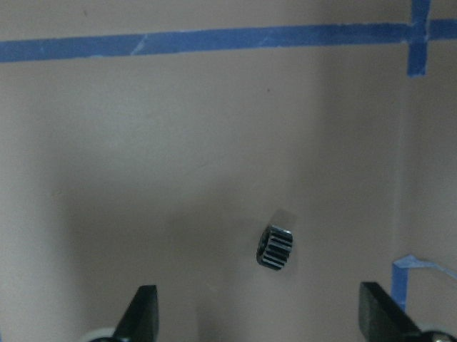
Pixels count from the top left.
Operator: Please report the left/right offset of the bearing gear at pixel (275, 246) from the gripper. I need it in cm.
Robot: right: 1.2
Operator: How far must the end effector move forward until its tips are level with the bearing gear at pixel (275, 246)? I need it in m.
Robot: 0.022
